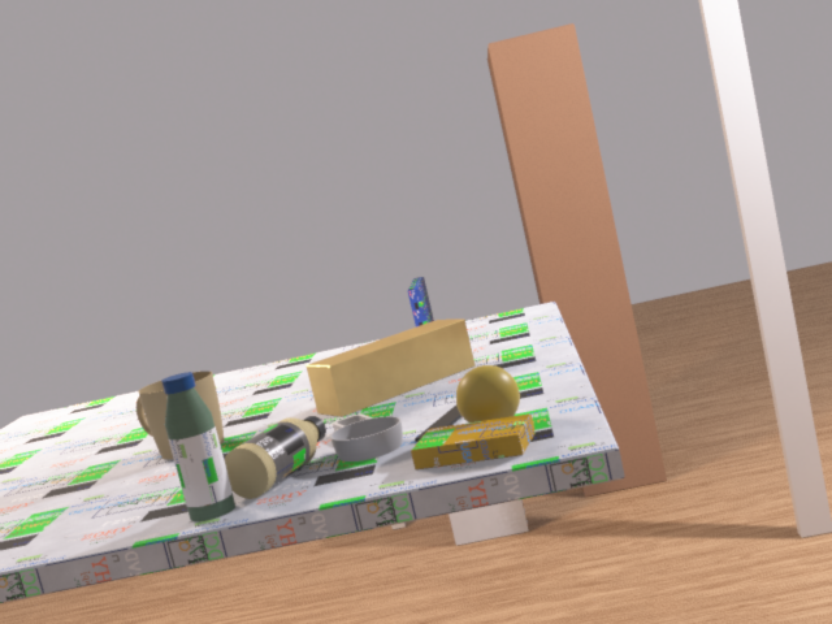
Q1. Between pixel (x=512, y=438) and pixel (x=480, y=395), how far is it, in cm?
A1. 9.4 cm

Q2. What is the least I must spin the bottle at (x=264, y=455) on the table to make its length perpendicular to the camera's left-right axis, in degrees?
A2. 27 deg

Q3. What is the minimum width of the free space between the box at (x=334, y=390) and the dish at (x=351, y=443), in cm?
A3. 15.4 cm

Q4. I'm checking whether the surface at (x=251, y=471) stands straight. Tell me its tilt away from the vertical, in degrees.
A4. 0 deg

